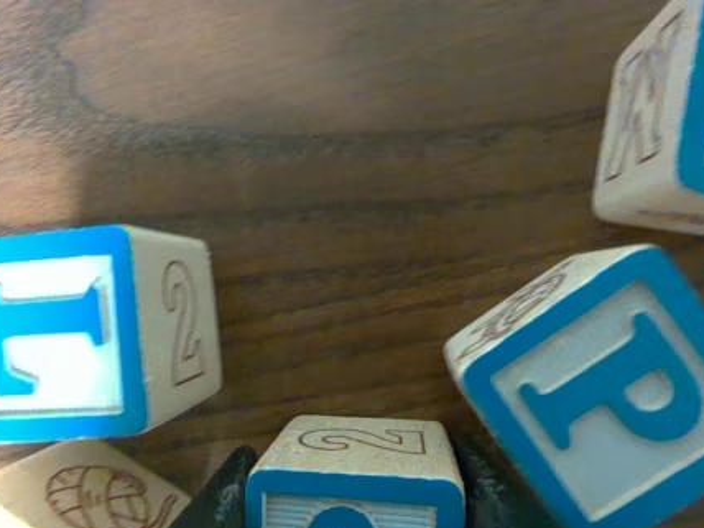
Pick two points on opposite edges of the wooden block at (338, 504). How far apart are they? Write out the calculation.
True size ≈ 2.9 cm
Opposite edges: (247, 504), (463, 504)
Size in the image = 463 − 247 = 216 px
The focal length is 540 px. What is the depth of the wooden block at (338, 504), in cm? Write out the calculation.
Depth = focal length × true size / size in the image = 540 × 2.9 / 216 = 7.2 cm
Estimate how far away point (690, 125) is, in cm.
6.4
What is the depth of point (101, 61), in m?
0.107
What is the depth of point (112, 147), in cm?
10.7
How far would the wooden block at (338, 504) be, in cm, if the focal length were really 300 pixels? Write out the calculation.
Depth = focal length × true size / size in the image = 300 × 2.9 / 216 = 4.0 cm
